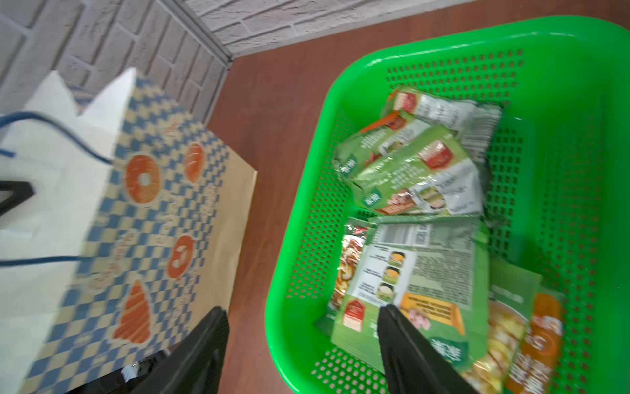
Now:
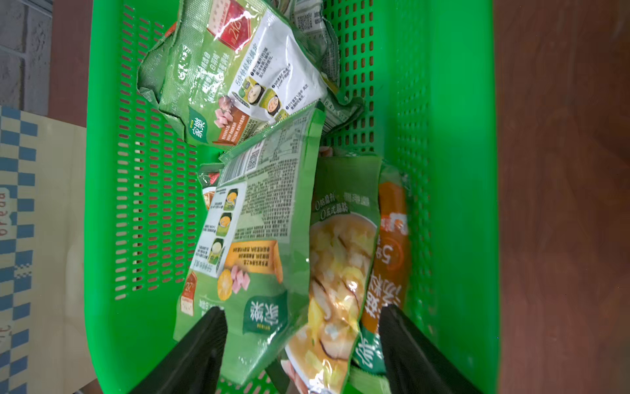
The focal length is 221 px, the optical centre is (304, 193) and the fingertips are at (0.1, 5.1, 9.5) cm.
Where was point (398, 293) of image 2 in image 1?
[547, 373]
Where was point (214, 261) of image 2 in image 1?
[385, 299]
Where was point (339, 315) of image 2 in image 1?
[478, 373]
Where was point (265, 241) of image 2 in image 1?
[446, 302]
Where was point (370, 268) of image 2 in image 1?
[517, 347]
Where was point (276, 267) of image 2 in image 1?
[458, 323]
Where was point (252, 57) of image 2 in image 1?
[442, 177]
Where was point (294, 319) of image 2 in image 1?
[471, 362]
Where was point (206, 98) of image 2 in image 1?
[391, 186]
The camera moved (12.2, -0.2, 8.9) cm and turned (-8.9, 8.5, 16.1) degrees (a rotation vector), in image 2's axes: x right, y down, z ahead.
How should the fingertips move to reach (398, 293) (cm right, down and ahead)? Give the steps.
Match in image 1: (547, 373)
Lens distortion: small
Corrected for the turn = (547, 373) rotated by (8.9, -8.5, -16.1) degrees = (497, 251)
Shift in x = 497 - 398 = 99 px
Pixels from centre = 497 - 304 = 193 px
Depth = (focal length * move right - pixels from centre * move ahead) / shift = (221 * 12.2 - 193 * 8.9) / 99 = (2696.2 - 1717.7) / 99 = 978.5 / 99 = 9.9 cm
Right of the camera ~ 4.2 cm
Down from the camera ~ 4.2 cm
From the fingertips = (right, down, depth) - fingertips = (4.2, 4.2, 9.9) - (0.1, 5.1, 9.5) = (4.1, -0.9, 0.4) cm
If I closed now, would that point be between the fingertips? maybe
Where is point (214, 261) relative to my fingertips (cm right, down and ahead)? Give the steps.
Match in image 1: (385, 299)
Lens distortion: small
Corrected for the turn = (385, 299) rotated by (8.9, -8.5, -16.1) degrees = (366, 237)
Shift in x = 366 - 214 = 152 px
Pixels from centre = 366 - 304 = 62 px
Depth = (focal length * move right - pixels from centre * move ahead) / shift = (221 * 12.2 - 62 * 8.9) / 152 = (2696.2 - 551.8) / 152 = 2144.4 / 152 = 14.1 cm
Right of the camera ~ -5.8 cm
Down from the camera ~ 4.0 cm
From the fingertips = (right, down, depth) - fingertips = (-5.8, 4.0, 14.1) - (0.1, 5.1, 9.5) = (-5.9, -1.1, 4.6) cm
If I closed now, would that point be between the fingertips? no
